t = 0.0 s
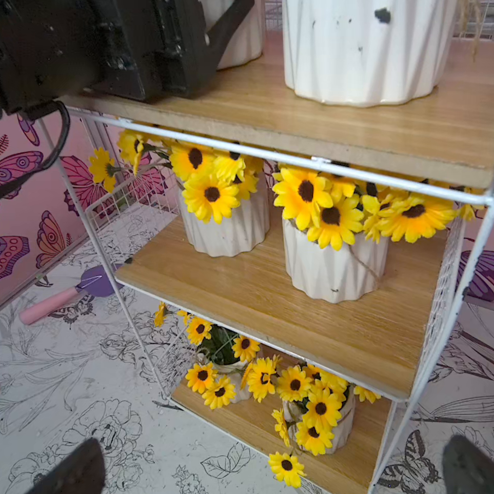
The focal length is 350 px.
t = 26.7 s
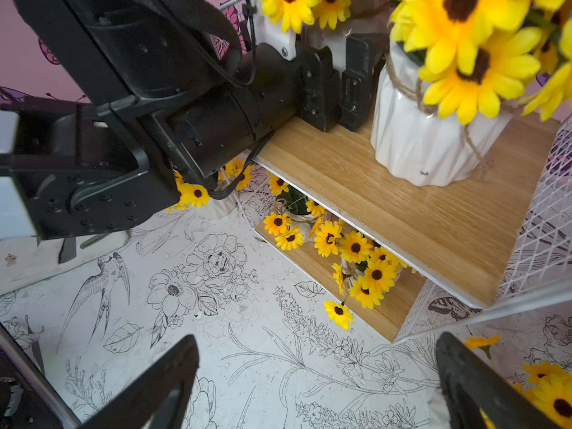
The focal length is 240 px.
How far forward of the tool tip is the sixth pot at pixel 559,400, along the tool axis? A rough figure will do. 52 mm
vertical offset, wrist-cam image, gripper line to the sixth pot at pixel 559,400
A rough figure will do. 131 mm down
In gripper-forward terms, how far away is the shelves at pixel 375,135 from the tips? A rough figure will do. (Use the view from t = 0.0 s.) 101 mm
